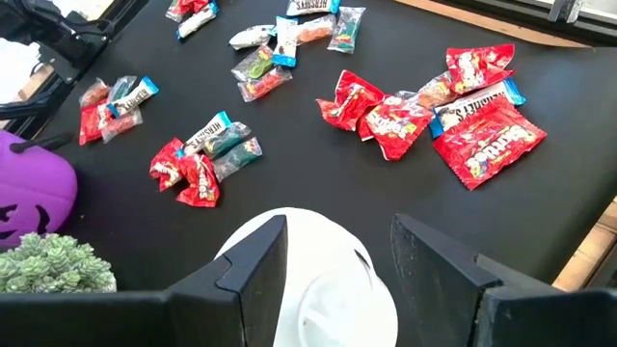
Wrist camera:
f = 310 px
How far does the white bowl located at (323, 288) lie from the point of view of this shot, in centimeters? That's 32.6 centimeters.
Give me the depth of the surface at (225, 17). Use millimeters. Depth: 545 millimeters.
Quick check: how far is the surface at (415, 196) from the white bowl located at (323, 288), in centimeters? ~13.7 centimeters
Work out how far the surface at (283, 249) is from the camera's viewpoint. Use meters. Estimated at 0.091 meters.
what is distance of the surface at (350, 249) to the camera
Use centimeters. 24.3 centimeters from the camera.
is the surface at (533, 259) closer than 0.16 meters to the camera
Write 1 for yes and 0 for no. 0
